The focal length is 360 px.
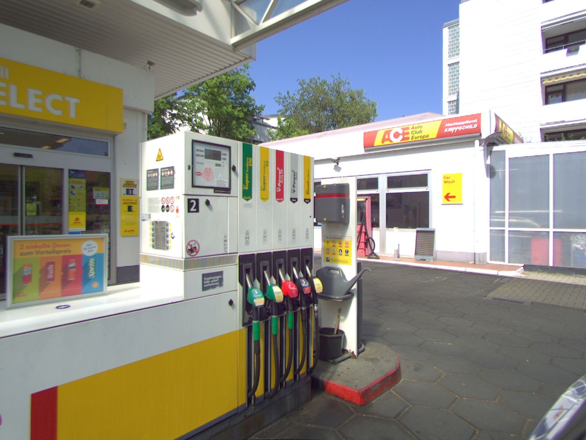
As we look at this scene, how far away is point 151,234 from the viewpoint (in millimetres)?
2300

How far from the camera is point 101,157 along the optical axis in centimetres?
679

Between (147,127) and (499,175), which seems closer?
(147,127)

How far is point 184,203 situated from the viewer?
6.90ft

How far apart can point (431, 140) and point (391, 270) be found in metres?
4.41

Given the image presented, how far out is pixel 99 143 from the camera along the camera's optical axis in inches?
312

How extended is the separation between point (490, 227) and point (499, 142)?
2.61 m

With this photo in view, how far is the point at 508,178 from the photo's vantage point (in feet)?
35.5

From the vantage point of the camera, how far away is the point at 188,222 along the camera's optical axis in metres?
2.09

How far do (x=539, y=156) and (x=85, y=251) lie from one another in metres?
12.0

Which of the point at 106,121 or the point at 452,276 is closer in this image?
the point at 106,121

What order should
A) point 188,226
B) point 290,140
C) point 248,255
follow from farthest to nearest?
point 290,140 → point 248,255 → point 188,226

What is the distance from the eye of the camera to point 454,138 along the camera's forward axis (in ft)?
36.8

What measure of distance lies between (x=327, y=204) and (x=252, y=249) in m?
3.76

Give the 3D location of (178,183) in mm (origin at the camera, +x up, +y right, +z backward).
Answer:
(202, -666, -2095)

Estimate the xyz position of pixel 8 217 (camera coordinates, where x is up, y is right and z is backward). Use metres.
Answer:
(0.04, -4.64, -5.78)

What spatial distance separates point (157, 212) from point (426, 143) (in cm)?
1106

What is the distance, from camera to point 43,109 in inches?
227

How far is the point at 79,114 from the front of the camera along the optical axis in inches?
244

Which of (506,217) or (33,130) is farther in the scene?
(506,217)

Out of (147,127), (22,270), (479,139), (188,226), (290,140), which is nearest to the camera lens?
(188,226)

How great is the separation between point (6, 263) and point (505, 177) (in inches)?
541

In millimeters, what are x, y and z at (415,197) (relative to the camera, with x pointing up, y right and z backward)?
(1024, 5711, -17223)
